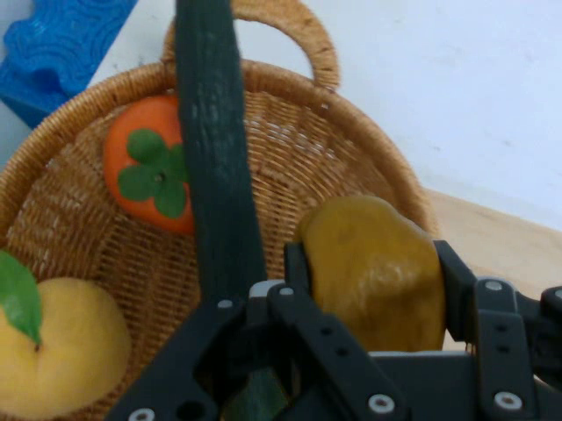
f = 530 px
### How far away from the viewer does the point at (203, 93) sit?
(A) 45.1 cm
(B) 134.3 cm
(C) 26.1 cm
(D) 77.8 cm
(C) 26.1 cm

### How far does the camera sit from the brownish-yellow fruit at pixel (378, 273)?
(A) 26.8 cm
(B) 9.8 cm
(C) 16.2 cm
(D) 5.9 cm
(C) 16.2 cm

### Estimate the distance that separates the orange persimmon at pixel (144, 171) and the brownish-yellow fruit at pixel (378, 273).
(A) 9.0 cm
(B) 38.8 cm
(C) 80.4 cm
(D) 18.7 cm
(D) 18.7 cm

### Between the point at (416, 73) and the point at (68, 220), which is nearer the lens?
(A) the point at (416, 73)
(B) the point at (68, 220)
(B) the point at (68, 220)

